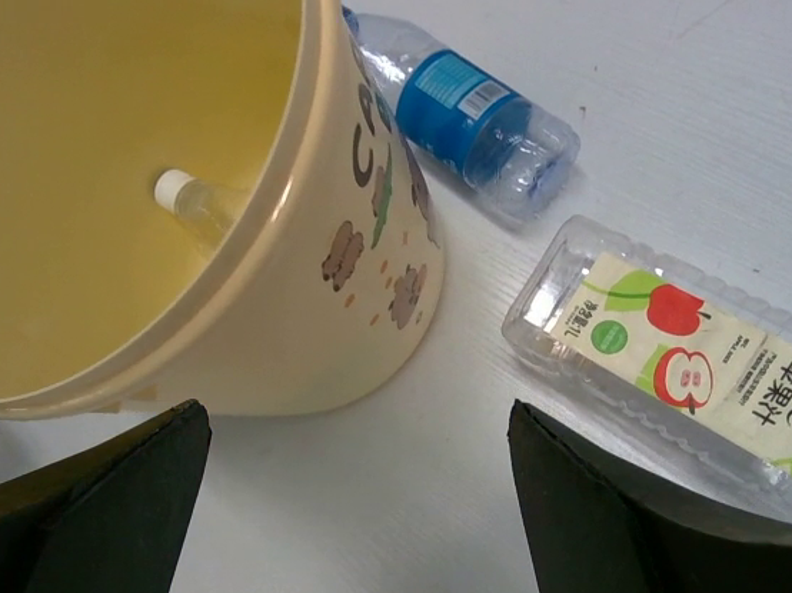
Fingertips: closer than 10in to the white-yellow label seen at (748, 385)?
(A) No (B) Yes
(B)
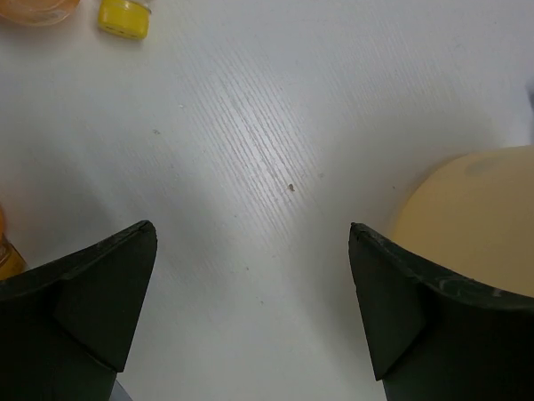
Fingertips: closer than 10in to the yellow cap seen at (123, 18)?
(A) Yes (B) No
(A)
